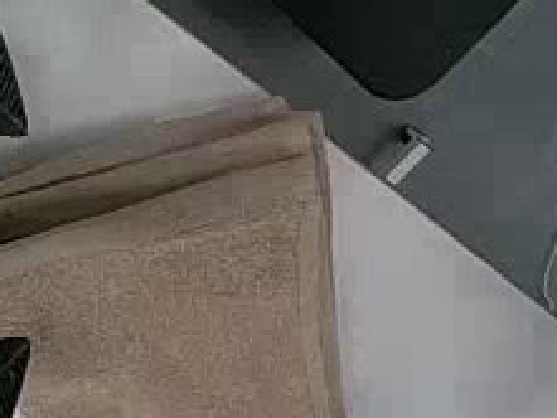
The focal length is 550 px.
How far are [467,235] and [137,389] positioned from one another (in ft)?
3.999

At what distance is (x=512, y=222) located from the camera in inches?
54.78

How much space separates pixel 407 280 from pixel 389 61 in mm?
492

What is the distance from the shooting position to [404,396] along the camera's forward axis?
0.361 m

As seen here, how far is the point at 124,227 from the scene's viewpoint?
0.747 ft

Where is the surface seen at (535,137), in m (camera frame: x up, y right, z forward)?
(0.158, 0.567, 1.275)

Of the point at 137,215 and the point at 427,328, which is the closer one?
the point at 137,215

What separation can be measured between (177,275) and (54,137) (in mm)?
82

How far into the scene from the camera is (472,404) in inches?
14.98

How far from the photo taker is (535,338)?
1.172 ft

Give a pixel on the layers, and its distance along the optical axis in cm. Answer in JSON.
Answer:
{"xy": [104, 192], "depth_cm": 22.5}

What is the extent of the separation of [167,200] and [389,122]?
3.267 feet

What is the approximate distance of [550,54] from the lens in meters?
1.178

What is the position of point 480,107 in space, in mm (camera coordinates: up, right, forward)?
(214, 421, 1204)

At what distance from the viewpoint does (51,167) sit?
217mm

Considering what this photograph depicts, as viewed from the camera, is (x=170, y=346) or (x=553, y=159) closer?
(x=170, y=346)

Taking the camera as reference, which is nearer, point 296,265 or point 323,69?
point 296,265

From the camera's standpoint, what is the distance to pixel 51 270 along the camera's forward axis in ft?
0.758
